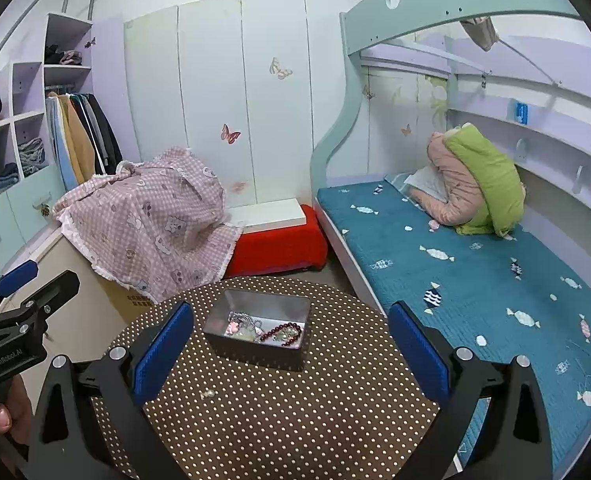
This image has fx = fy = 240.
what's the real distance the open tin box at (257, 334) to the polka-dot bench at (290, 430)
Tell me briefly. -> It's about 173 millimetres.
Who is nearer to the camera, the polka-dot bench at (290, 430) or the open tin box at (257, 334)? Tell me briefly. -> The polka-dot bench sits closer.
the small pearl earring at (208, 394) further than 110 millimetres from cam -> yes
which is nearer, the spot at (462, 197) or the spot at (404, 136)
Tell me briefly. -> The spot at (462, 197) sits closer.
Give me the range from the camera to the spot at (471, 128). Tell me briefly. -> That's 963 millimetres.
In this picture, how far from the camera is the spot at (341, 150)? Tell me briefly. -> The depth is 1513 millimetres.
